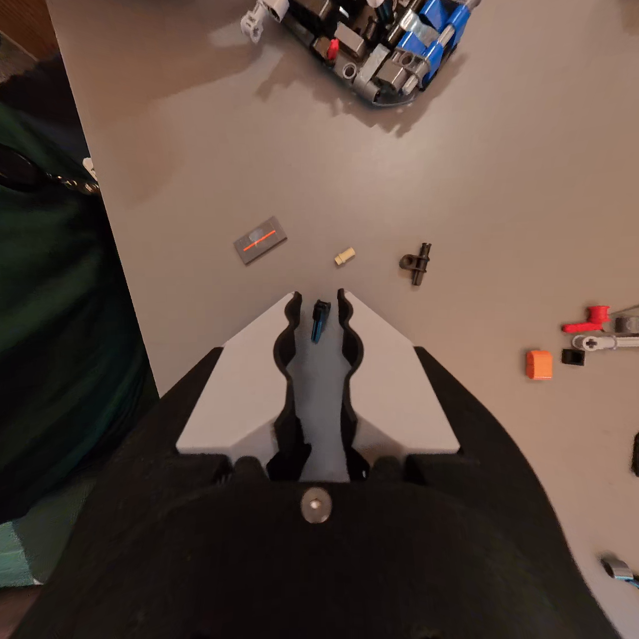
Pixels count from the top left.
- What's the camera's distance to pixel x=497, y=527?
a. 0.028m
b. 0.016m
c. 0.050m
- c
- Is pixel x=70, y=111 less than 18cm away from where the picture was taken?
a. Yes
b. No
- b
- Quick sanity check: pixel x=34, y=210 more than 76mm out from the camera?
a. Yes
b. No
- a
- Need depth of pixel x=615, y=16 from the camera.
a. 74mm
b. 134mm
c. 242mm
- b
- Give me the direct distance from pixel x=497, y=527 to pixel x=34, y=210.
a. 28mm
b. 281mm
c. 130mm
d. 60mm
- b
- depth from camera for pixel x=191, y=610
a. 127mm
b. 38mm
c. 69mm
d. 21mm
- b
